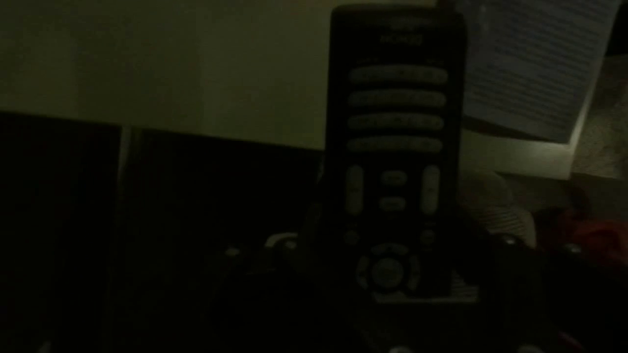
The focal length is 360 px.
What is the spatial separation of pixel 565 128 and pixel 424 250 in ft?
0.524

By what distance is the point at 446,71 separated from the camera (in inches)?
4.98

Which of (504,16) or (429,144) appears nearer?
(429,144)

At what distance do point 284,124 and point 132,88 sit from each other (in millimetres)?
85

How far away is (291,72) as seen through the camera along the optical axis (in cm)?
21.4

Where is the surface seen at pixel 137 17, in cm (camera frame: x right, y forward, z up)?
(-9.4, 19.3, 8.5)

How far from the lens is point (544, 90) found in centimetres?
22.0

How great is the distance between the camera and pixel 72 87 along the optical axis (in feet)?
0.633

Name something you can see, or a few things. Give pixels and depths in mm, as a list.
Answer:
- dark remote (395, 159): 129 mm

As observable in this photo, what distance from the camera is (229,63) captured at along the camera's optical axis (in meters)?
0.206

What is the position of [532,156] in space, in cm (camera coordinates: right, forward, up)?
(15.8, 25.9, 1.4)

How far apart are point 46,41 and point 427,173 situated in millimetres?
200

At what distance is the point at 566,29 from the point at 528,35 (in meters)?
0.026

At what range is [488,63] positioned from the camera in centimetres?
21.1

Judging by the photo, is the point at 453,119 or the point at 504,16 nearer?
the point at 453,119

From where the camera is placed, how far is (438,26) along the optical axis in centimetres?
12.4

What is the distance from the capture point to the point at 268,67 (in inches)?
8.30
